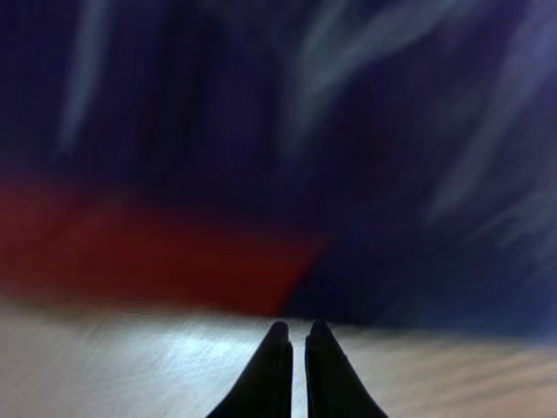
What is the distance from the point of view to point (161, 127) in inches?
3.61

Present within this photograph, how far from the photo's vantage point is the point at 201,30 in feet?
0.285

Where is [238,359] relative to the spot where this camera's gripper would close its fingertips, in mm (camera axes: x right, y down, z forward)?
(-15, 10, 14)

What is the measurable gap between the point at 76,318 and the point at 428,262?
9.9 cm

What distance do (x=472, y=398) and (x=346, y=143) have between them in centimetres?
10.9

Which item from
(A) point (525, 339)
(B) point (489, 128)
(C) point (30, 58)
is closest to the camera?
(C) point (30, 58)

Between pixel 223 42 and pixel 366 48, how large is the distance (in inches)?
1.36

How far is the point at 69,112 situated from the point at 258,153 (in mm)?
44

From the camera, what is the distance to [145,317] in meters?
0.100

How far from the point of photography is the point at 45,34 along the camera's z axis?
82 mm

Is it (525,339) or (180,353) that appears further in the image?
(525,339)

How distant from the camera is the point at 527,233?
116 millimetres

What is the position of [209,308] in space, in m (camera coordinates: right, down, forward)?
(-0.019, 0.027, 0.105)

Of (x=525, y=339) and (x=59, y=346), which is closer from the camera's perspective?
(x=59, y=346)

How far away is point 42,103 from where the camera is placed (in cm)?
8.6

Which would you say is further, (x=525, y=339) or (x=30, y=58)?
(x=525, y=339)

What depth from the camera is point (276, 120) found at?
9.5 cm

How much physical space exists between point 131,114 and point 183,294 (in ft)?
0.157

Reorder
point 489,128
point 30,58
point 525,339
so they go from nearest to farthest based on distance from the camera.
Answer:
point 30,58
point 489,128
point 525,339

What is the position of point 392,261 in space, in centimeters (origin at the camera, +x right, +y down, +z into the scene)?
(3.5, 1.6, 11.2)

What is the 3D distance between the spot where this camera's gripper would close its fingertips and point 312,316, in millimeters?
18

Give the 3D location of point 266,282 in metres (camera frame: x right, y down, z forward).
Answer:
(-0.003, 0.021, 0.107)

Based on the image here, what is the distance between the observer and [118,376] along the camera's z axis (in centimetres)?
10.0

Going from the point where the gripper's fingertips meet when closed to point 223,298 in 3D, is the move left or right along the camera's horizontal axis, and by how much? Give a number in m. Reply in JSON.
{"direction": "left", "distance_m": 0.019}

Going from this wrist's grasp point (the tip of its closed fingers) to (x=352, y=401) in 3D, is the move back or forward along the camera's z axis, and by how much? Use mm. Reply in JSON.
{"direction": "back", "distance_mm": 37}

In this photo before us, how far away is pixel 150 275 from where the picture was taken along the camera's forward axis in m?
0.100

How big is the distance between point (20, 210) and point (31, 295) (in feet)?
0.067
